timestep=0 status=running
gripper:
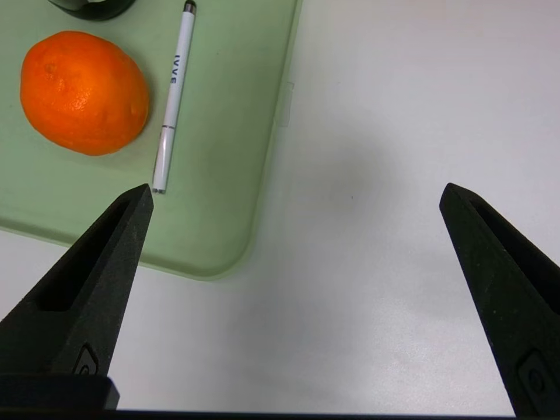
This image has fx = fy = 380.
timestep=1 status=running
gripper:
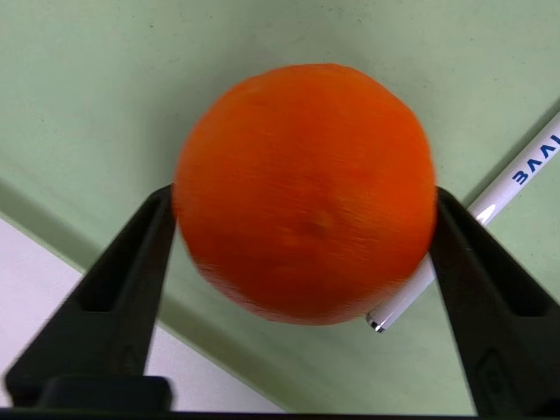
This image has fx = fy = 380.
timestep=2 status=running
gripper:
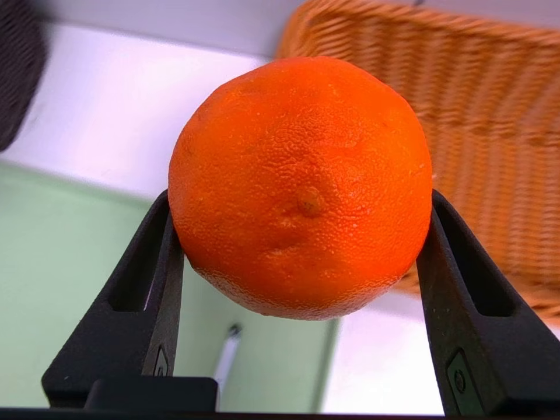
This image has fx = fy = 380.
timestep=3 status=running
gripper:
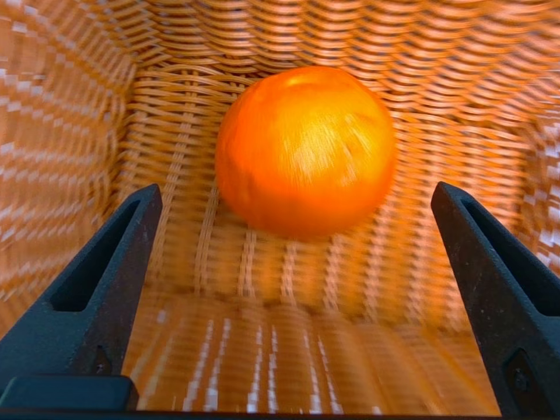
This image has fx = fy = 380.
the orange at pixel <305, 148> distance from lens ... 15 cm
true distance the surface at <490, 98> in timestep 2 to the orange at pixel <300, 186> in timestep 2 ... 29 cm
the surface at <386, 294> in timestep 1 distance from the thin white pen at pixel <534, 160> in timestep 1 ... 9 cm
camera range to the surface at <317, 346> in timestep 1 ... 17 cm
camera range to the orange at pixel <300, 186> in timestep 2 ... 8 cm
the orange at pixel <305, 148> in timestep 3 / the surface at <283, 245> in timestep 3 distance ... 7 cm
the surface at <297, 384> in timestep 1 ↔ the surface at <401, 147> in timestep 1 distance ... 13 cm
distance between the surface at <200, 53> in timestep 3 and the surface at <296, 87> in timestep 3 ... 7 cm
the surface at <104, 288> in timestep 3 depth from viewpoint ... 8 cm
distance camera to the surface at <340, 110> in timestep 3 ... 15 cm
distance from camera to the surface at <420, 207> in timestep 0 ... 24 cm
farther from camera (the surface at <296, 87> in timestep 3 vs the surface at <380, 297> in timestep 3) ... The surface at <380, 297> in timestep 3
